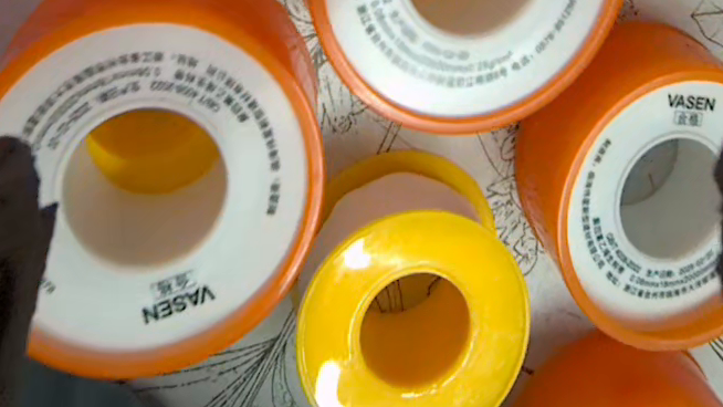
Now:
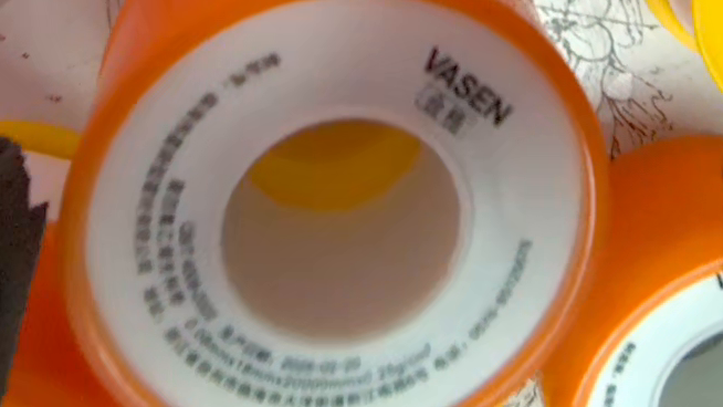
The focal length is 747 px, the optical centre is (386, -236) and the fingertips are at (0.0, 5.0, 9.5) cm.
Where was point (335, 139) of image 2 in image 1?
out of view
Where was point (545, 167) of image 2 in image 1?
out of view
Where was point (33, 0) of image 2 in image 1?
out of view
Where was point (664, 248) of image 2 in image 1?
[636, 69]
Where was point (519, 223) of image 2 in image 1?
out of view
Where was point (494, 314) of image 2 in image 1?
[552, 37]
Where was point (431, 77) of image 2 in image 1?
out of view
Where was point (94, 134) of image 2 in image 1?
out of view
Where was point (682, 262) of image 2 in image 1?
[648, 76]
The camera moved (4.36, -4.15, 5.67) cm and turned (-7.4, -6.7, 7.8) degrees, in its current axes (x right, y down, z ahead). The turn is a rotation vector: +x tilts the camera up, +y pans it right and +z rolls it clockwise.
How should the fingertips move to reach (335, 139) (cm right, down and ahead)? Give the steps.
In image 1: out of view, so can't triangulate
Depth by eye ≈ 9.9 cm
Right of the camera ≈ -0.7 cm
Down from the camera ≈ 4.6 cm
From the fingertips = (right, down, depth) − fingertips = (-0.7, 4.6, 9.9) − (0.0, 5.0, 9.5) = (-0.7, -0.4, 0.4) cm
Between the fingers? yes
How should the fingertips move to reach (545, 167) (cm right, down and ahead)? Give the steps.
In image 1: out of view, so can't triangulate
Depth by eye ≈ 9.3 cm
Right of the camera ≈ 2.0 cm
Down from the camera ≈ 4.7 cm
From the fingertips = (right, down, depth) − fingertips = (2.0, 4.7, 9.3) − (0.0, 5.0, 9.5) = (2.0, -0.3, -0.2) cm
Between the fingers? yes
